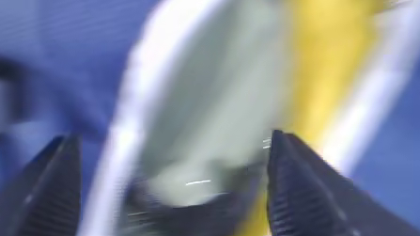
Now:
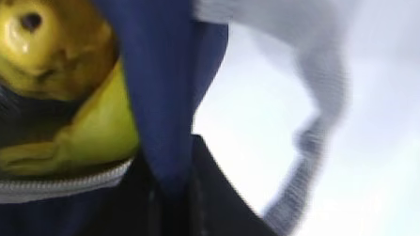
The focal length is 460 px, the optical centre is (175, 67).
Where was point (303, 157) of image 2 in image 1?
out of view
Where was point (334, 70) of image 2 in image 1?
out of view
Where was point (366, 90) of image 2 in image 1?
out of view
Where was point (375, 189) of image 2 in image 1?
out of view
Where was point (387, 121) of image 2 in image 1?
out of view
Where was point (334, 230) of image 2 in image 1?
out of view
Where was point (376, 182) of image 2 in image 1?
out of view
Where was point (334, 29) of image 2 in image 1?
out of view
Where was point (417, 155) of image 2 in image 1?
out of view
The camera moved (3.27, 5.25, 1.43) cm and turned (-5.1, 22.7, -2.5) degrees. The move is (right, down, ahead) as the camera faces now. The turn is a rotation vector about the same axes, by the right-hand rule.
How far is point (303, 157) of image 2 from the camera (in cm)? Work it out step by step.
Match in image 1: out of view, so can't triangulate
Depth by eye ~ 25.5 cm
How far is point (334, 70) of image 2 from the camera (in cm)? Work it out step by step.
Match in image 1: out of view, so can't triangulate
Depth by eye ~ 24.5 cm
